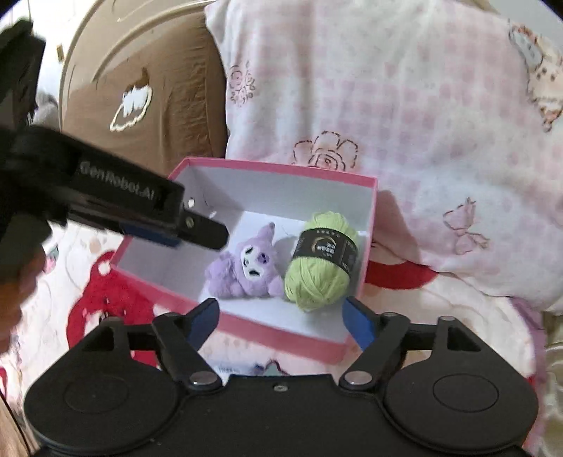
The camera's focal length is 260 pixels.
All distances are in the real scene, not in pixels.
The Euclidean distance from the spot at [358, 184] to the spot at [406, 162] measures 7.1 centimeters.
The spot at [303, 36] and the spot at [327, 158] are 17.4 centimeters apart.
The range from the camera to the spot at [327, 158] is 34.0 centimeters.
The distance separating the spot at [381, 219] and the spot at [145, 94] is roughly 46.4 centimeters.
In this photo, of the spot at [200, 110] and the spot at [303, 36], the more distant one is the spot at [200, 110].
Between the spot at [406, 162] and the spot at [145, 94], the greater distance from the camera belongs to the spot at [145, 94].
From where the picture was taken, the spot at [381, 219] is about 33.8 centimeters away.
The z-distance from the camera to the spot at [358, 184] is 31.2 centimeters.
